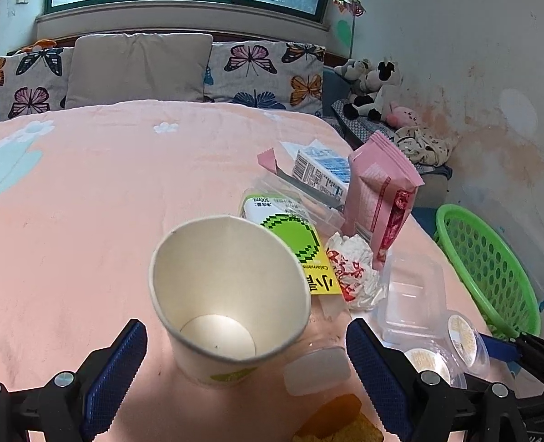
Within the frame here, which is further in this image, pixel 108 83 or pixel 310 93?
pixel 310 93

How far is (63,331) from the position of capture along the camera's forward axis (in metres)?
0.139

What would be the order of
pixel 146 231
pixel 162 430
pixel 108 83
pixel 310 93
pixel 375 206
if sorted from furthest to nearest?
pixel 310 93
pixel 108 83
pixel 146 231
pixel 375 206
pixel 162 430

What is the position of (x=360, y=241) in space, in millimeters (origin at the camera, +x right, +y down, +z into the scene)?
(69, 15, 210)

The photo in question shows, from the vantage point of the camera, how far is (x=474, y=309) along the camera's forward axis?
248 mm

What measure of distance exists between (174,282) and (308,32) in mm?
2155

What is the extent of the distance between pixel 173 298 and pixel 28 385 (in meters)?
0.120

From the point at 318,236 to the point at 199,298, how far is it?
10.0 centimetres

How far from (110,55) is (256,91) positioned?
0.622 metres

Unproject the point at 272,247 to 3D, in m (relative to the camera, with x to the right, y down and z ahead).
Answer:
(0.000, 0.013, 0.136)

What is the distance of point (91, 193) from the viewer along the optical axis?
0.251 meters

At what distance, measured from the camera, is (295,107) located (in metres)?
1.175

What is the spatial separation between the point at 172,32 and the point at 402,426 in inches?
73.84

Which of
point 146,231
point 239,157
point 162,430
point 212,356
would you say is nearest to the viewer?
point 212,356

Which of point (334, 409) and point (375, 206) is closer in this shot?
point (334, 409)

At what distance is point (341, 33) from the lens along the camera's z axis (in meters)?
1.402

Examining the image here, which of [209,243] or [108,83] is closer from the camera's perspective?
[209,243]

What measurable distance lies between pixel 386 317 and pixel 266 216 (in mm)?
135

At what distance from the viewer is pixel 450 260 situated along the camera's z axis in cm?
29.7

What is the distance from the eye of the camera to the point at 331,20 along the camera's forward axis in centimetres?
161.5

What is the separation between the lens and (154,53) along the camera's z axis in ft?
2.907

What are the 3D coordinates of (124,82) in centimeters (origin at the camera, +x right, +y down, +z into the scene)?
(-54.6, -55.4, 87.9)

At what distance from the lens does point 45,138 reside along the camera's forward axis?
0.324 m
